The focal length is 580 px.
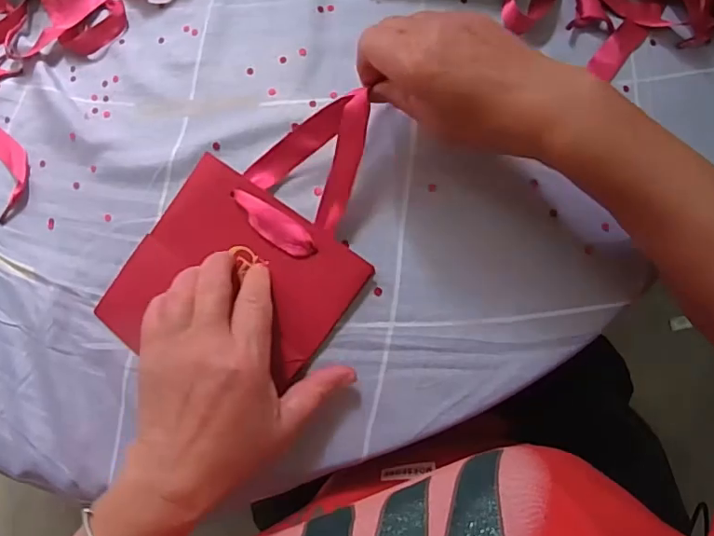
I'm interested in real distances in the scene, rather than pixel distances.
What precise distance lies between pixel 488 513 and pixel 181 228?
0.855ft

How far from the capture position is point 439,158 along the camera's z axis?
372 mm

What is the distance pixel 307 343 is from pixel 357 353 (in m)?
0.032

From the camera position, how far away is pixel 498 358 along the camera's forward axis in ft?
1.157

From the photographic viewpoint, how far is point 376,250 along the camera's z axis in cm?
36.8

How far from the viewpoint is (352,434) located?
1.155 feet

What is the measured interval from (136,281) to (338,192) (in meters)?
0.150

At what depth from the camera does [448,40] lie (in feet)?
0.923

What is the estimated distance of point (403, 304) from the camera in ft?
1.190

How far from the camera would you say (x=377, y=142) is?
381mm

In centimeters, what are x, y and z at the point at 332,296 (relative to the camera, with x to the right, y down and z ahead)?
(-1.5, 1.8, 36.0)

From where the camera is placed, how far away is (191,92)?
0.398m

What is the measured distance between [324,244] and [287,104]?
0.107 metres

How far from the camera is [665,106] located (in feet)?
1.192

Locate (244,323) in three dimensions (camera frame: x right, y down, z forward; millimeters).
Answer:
(-61, 31, 311)

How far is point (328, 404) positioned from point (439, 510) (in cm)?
9.5

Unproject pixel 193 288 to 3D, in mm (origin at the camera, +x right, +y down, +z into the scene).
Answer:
(-93, 12, 318)
